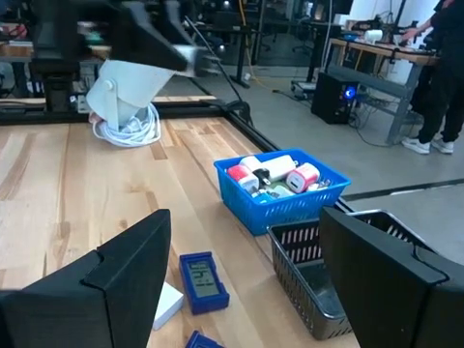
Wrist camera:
can u tell if the blue bin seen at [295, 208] is left or right of gripper
Answer:
Right.
Determine if the end effector, advanced 60 cm along its pointing direction, would still be short of the blue bin. Return a boolean.
Answer:
False
